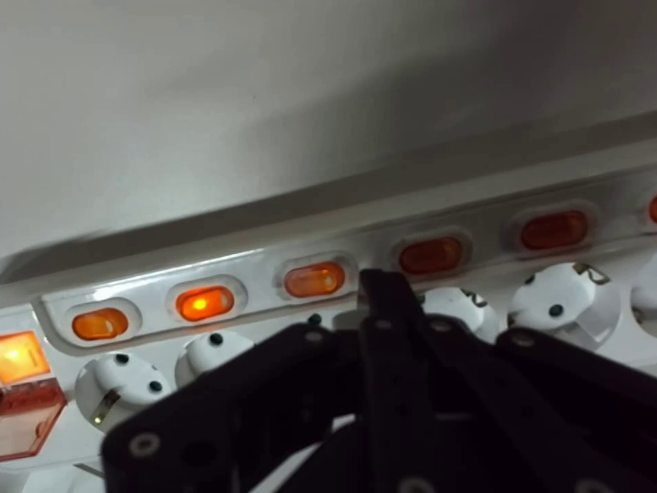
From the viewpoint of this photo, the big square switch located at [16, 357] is 19.0 cm away.
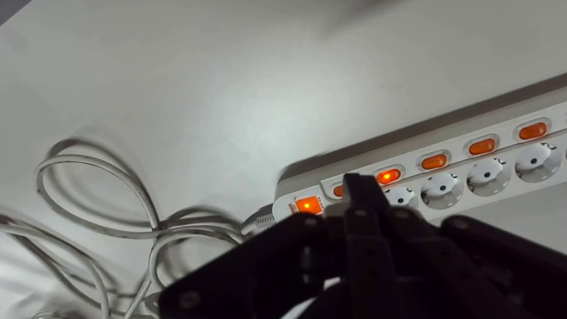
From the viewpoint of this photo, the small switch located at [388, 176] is 32.7 cm away.
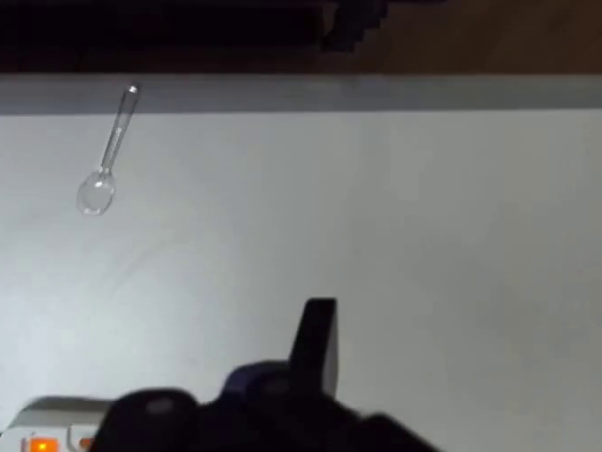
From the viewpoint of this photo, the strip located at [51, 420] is 60.3 cm away.
